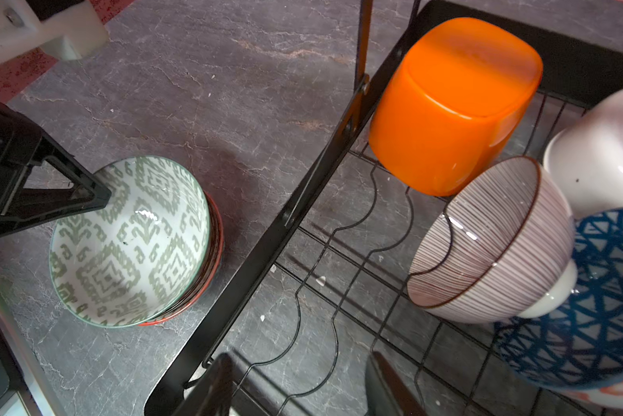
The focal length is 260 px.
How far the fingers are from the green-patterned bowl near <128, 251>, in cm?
20.0cm
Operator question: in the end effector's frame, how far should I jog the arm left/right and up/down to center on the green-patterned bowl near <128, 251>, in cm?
14.7cm to the left, 3.8cm down
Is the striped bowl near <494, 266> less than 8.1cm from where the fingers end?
no
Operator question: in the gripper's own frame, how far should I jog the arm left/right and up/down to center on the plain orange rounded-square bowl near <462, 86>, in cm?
11.3cm to the right, 8.3cm up
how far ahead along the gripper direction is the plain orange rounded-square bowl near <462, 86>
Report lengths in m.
0.137m
